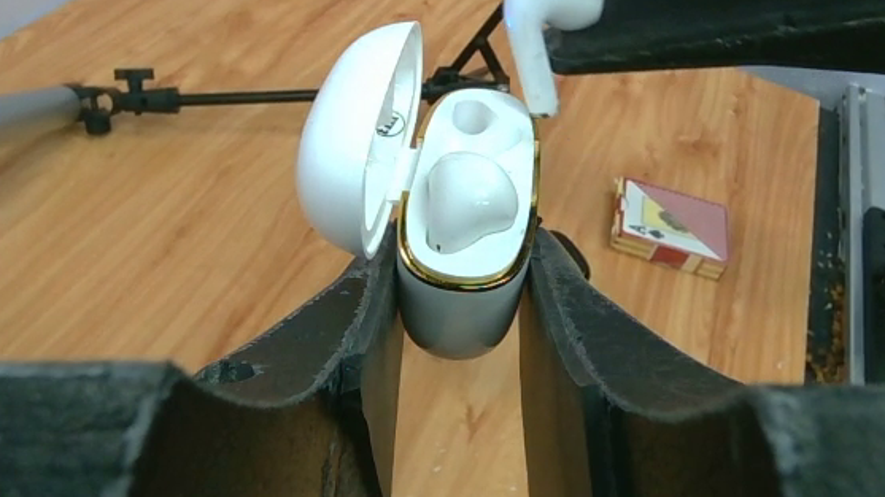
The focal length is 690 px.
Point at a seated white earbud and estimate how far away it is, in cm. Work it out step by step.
Pixel: (471, 189)
Edge pixels: (425, 202), (518, 202)
Apparent size = 518 − 425 = 93 px
True size ≈ 1.5 cm
Distance from the camera = focal length × true size / apparent size = 690 × 1.5 / 93 = 11.1 cm
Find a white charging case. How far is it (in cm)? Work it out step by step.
Pixel: (367, 173)
Edge pixels: (333, 68), (522, 283)
Apparent size = √((522 − 333)² + (283 − 68)²) = 286 px
True size ≈ 4.7 cm
Distance from the camera = focal length × true size / apparent size = 690 × 4.7 / 286 = 11.3 cm
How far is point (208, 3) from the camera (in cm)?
67.9
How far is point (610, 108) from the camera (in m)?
0.673
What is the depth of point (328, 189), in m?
0.103
